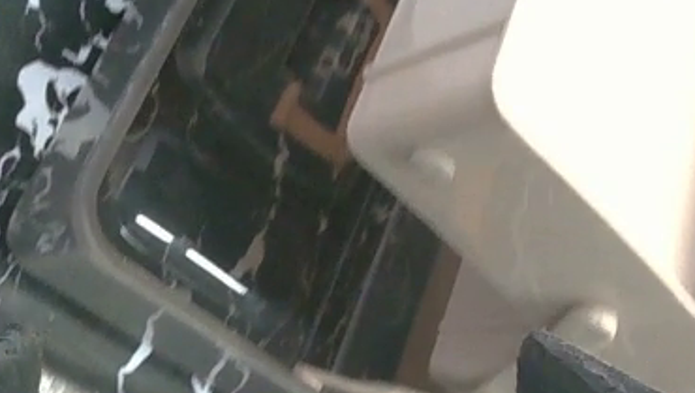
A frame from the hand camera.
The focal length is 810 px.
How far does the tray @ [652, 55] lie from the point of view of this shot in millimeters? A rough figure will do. 295 mm.
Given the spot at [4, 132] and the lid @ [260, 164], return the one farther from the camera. I'd go with the lid @ [260, 164].
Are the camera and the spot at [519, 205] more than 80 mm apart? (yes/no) Yes
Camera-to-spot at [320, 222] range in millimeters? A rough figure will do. Depth: 441 mm.
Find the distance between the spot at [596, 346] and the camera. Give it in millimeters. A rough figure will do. The spot at [596, 346] sits about 217 mm away.
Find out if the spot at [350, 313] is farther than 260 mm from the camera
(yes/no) Yes
